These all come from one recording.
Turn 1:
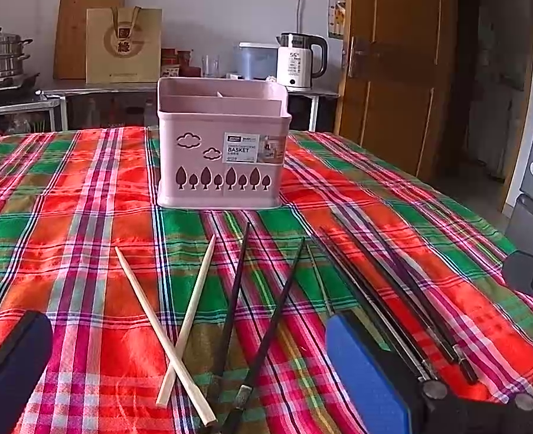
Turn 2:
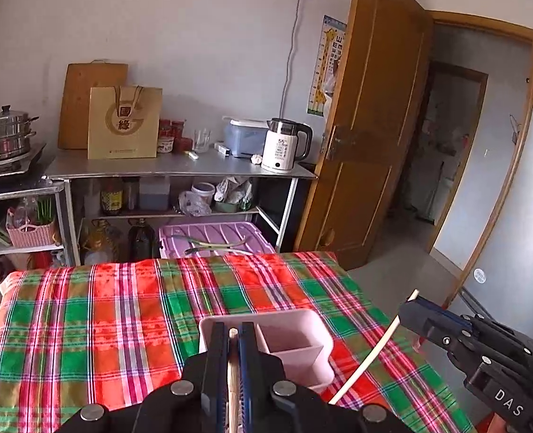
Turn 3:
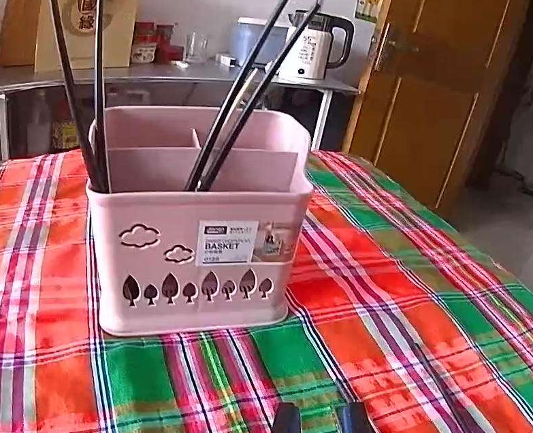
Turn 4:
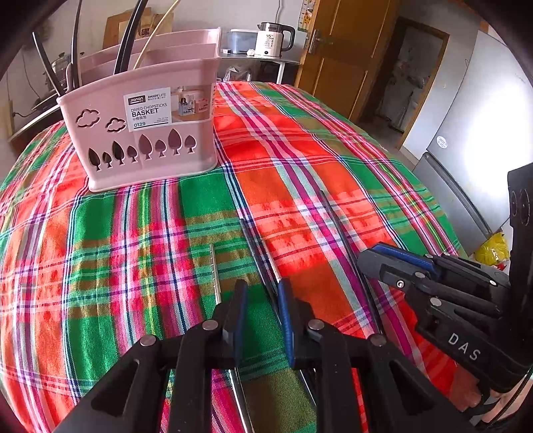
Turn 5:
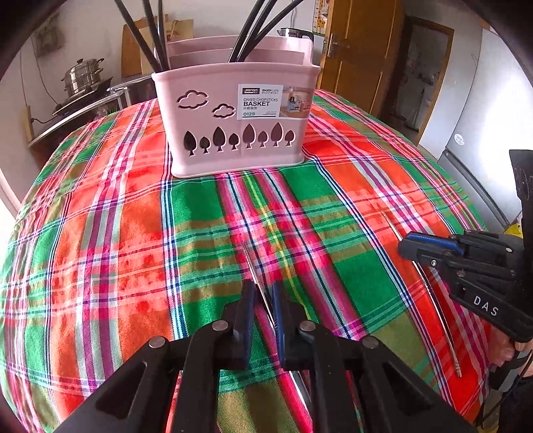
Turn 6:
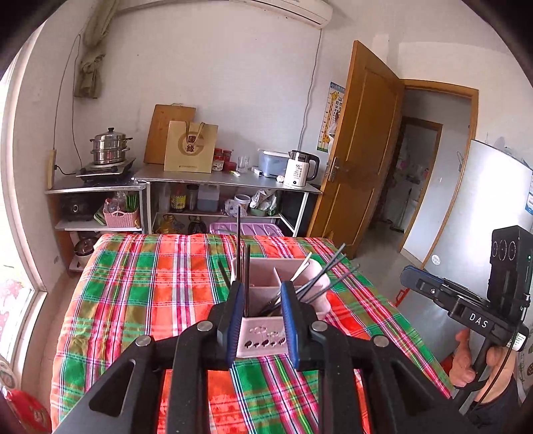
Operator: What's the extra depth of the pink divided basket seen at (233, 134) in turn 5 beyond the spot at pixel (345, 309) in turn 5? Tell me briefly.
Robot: 2.0in behind.
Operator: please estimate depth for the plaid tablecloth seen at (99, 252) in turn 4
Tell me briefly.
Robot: Approximately 4.8in.
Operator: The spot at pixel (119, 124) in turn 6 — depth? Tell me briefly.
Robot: Roughly 41.9in from the viewpoint.
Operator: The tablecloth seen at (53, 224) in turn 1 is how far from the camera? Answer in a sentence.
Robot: It's about 13.0in away.
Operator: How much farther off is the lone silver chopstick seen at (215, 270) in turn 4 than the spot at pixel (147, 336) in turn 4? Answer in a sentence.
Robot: The lone silver chopstick seen at (215, 270) in turn 4 is farther by 2.6in.
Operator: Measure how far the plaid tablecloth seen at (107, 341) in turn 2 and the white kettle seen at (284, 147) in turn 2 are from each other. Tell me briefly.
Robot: Close to 42.8in.
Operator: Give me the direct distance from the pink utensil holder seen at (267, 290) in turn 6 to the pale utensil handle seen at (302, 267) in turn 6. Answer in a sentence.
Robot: The distance is about 3.2in.
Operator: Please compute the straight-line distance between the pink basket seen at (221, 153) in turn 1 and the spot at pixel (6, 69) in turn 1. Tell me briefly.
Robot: Approximately 51.1in.
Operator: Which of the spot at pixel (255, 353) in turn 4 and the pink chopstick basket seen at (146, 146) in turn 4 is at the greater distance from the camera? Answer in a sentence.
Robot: I'd go with the pink chopstick basket seen at (146, 146) in turn 4.
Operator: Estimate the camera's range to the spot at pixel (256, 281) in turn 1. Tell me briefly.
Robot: Somewhere near 11.9in.
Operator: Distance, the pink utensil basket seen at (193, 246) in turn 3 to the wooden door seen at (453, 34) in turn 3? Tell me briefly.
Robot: Roughly 62.3in.
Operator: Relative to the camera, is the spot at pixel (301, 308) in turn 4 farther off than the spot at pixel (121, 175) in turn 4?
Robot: nope
